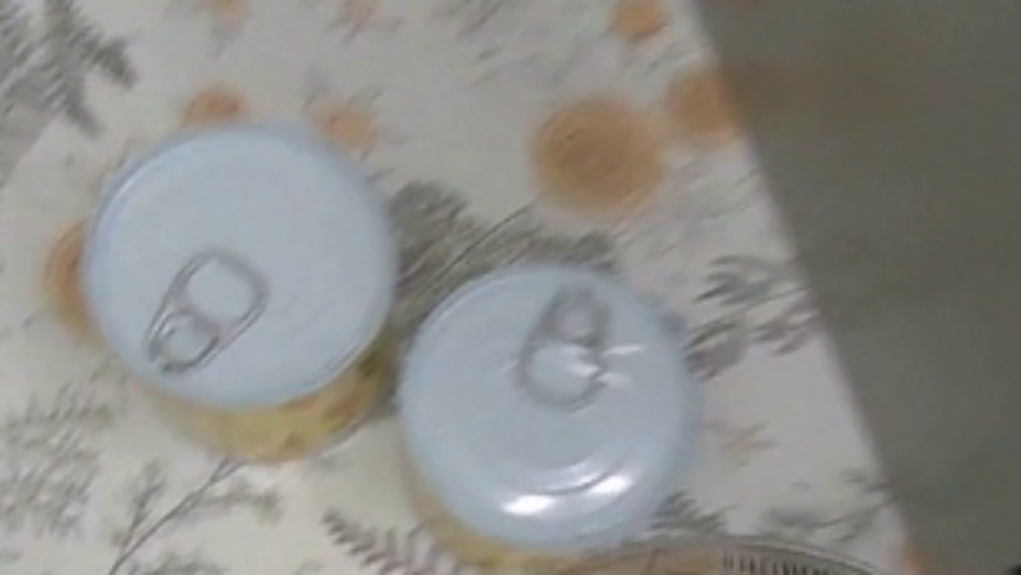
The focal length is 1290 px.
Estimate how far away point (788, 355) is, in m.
0.406
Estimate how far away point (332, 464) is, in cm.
37.0
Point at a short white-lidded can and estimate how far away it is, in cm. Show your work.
Position in the image: (546, 398)
Opposite edges: (410, 460), (685, 364)
Size in the image = √((685 - 410)² + (460 - 364)²) = 291 px
Real size ≈ 7.4 cm
Distance from the camera = focal length × real size / size in the image = 1290 × 7.4 / 291 = 32.8 cm
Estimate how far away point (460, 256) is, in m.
0.393
